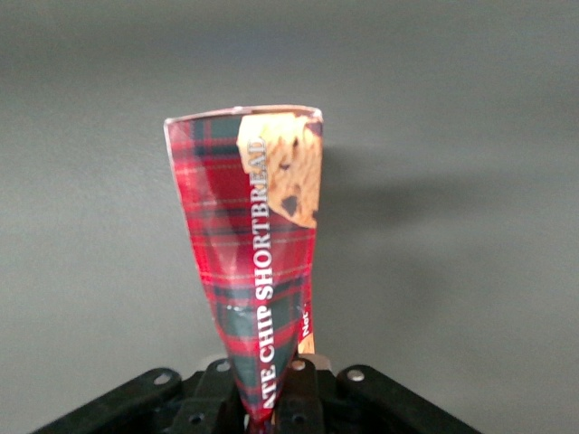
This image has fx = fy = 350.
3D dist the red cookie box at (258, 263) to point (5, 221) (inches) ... 10
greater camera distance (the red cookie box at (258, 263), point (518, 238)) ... point (518, 238)
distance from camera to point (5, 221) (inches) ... 10
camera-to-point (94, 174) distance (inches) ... 10
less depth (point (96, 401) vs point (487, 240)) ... point (96, 401)
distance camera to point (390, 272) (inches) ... 10
